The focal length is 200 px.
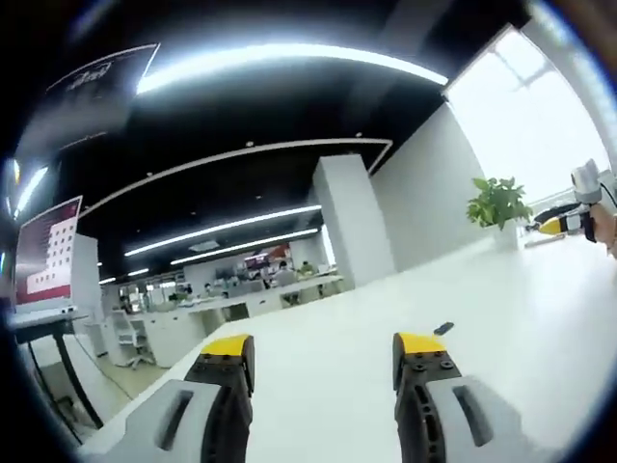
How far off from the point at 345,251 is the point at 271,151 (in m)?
1.646

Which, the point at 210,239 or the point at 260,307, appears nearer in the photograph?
the point at 260,307

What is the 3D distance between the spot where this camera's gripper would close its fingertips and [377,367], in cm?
20.9

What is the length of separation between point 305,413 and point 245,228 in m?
4.536

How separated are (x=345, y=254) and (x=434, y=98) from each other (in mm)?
2364

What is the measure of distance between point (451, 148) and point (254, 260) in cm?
428.4

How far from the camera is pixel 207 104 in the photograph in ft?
4.704

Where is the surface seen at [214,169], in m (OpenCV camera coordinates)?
(-1.428, -1.008, 2.438)

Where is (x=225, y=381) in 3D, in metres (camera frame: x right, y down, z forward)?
(-0.038, 0.057, 0.063)

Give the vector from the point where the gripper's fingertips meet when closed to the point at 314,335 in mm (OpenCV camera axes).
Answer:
(-5, 188, 362)

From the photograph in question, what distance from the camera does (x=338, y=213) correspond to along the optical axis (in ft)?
8.766

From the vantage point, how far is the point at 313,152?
106.39 inches

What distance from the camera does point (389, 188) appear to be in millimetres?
3161

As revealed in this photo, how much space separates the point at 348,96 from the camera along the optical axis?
1.755m

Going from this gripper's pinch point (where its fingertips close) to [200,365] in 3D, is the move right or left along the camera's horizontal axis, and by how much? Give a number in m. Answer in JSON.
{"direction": "left", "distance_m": 0.052}

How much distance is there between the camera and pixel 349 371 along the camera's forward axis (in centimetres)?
26.5

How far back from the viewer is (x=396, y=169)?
2872mm

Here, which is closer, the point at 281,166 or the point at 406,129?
the point at 406,129

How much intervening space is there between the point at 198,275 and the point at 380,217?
418.5 cm

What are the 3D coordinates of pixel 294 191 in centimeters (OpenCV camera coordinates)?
(-42.7, -93.0, 365.6)

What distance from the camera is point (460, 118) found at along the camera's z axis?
1516mm

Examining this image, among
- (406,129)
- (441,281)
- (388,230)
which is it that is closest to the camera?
(441,281)

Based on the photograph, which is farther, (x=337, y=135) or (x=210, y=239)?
(x=210, y=239)

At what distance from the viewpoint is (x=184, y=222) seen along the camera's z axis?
11.414ft

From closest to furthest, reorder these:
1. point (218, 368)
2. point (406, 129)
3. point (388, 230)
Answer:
point (218, 368), point (406, 129), point (388, 230)

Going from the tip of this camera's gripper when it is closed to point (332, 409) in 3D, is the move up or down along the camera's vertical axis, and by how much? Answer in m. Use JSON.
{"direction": "down", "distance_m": 0.146}

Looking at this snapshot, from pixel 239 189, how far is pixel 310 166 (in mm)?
1223
